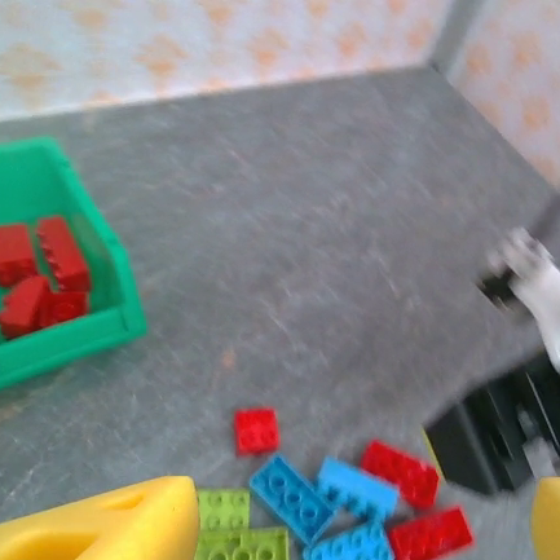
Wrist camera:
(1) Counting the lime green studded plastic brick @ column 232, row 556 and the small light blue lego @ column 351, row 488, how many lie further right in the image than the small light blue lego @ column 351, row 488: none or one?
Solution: None
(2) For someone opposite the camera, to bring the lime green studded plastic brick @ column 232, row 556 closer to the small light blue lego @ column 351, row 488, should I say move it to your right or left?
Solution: Left
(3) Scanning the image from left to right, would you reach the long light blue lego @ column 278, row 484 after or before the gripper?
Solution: Before
